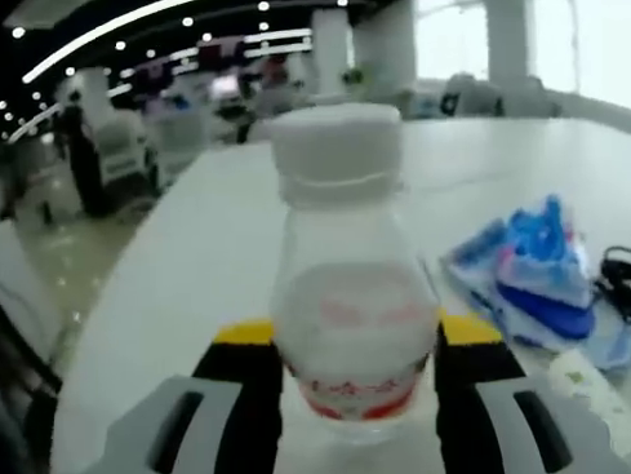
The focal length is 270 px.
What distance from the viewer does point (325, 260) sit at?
0.075 m

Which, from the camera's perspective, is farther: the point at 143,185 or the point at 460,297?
the point at 143,185

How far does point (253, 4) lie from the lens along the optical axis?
3414 millimetres

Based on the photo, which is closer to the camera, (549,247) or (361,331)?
(361,331)

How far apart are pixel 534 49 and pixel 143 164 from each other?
3.910 metres

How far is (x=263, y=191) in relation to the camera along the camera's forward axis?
498 millimetres

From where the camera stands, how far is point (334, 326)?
77 millimetres

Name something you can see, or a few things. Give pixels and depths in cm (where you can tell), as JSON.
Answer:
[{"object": "small clear plastic bottle", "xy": [349, 291]}, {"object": "white table", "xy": [189, 277], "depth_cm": 30.1}]

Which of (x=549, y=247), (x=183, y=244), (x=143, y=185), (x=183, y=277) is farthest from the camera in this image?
(x=143, y=185)

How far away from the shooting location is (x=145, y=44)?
358.1 cm

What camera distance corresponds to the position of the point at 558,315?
0.152 m

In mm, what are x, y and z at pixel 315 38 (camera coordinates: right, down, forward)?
(-131, -3838, 4343)

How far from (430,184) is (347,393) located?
1.404 ft

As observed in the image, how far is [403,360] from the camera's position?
7.5cm

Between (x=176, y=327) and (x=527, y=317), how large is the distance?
0.314m

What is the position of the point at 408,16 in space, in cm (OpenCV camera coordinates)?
(142.7, -364.1, 326.1)

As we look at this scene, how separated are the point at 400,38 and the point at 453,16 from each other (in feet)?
4.814

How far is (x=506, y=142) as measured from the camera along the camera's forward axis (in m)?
0.627
